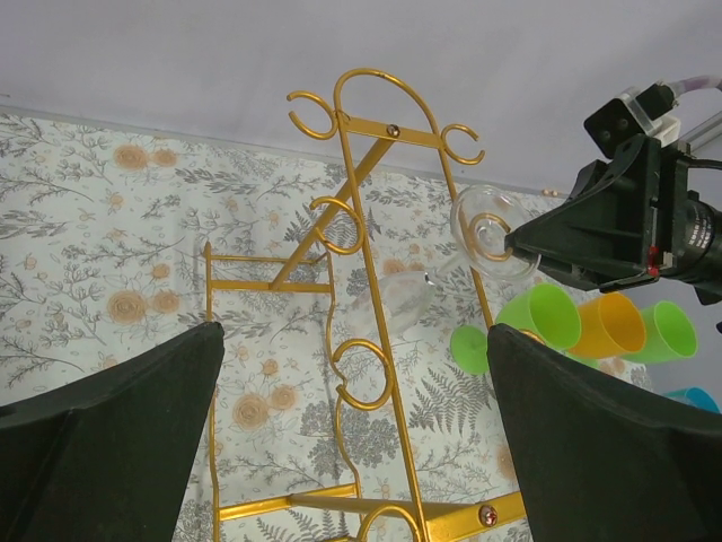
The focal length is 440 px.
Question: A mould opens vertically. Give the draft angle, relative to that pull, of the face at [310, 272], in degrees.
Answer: 86°

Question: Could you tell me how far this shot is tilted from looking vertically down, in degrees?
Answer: 34°

